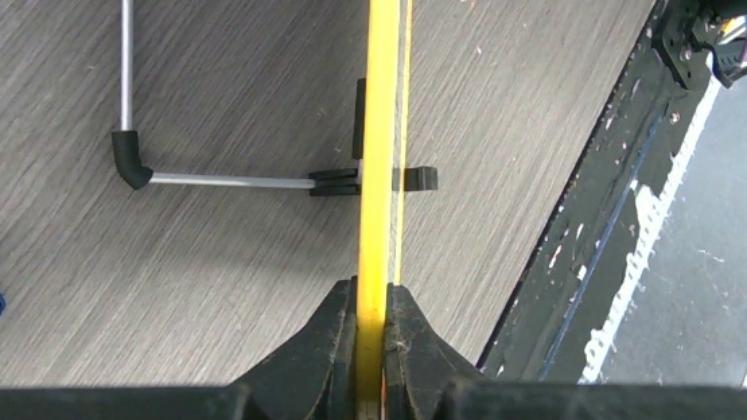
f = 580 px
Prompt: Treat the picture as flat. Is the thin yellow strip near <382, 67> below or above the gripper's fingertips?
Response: above

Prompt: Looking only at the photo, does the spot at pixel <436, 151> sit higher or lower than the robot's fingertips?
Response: higher

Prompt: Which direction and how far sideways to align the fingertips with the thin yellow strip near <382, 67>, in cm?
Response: right: 0.4 cm

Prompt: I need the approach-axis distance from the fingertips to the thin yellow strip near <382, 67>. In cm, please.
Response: around 1.2 cm

